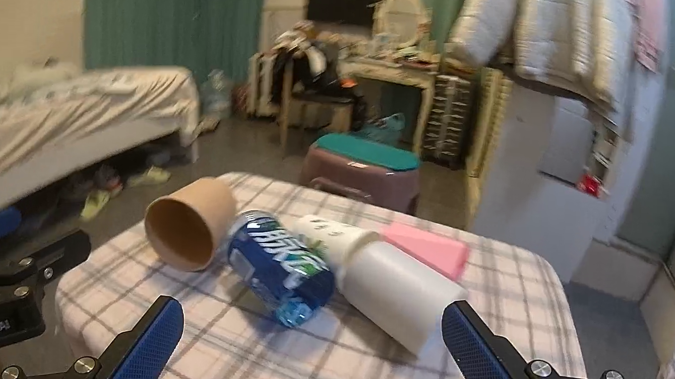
Do you think the brown paper cup at x=187, y=223 or the blue-labelled bottle at x=279, y=268 is closer to the camera?
=> the blue-labelled bottle
Figure out the length of the blue-labelled bottle at x=279, y=268.
=> 4.7 inches
Exceeds 1.1 inches in width: the blue-labelled bottle at x=279, y=268?
=> yep
